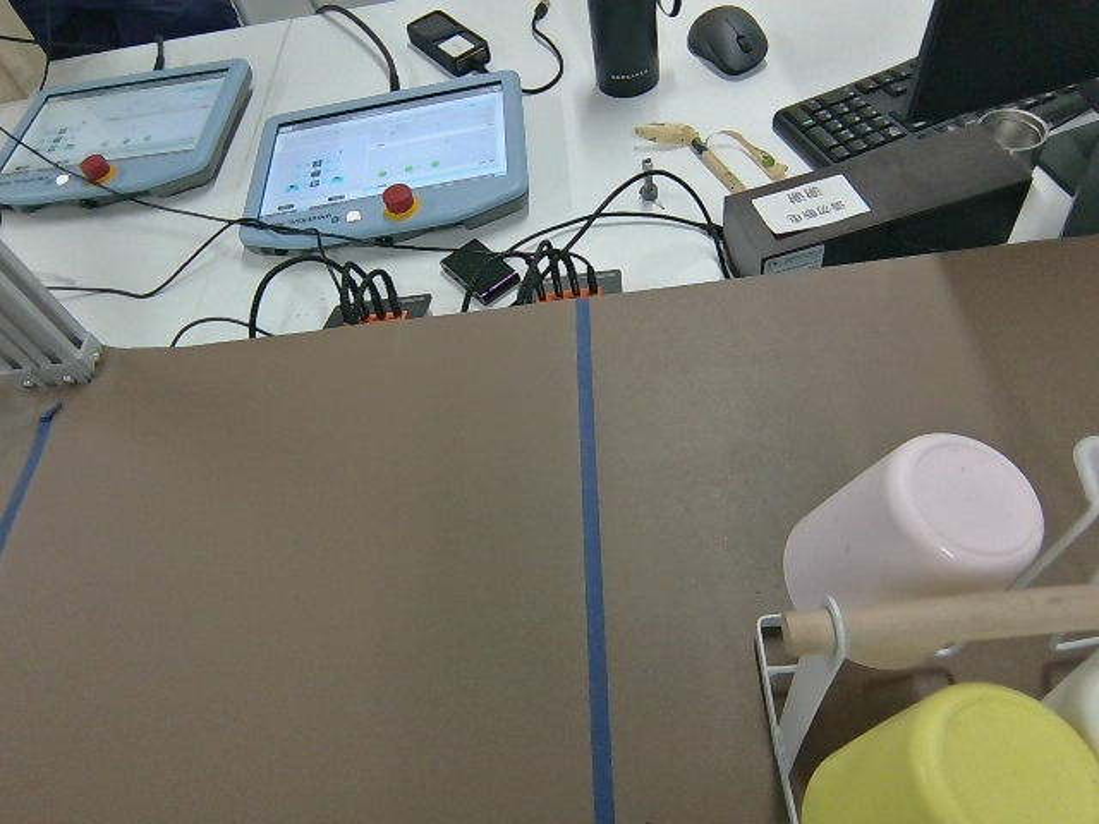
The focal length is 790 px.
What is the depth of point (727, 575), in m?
0.440
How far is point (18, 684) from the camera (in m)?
0.467
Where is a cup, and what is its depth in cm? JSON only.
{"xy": [940, 519], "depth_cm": 27.5}
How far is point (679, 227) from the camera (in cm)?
74.7
